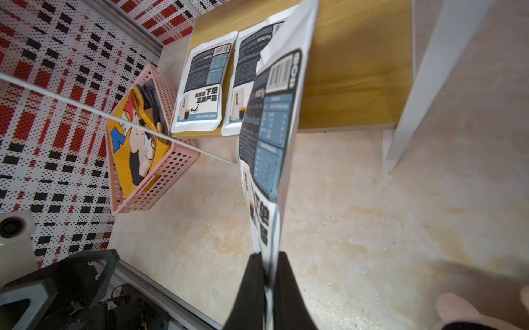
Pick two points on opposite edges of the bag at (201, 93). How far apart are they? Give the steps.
True size ≈ 12.6 cm
Opposite edges: (194, 131), (211, 41)
Apparent size = √((211 - 194)² + (131 - 41)²) = 92 px
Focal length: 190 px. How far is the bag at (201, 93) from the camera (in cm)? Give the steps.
Depth = focal length × true size / apparent size = 190 × 12.6 / 92 = 26.0 cm
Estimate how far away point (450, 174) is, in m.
0.239
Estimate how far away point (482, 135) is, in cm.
23.3
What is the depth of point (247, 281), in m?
0.077
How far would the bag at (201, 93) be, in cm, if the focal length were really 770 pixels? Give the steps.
Depth = focal length × true size / apparent size = 770 × 12.6 / 92 = 105.5 cm
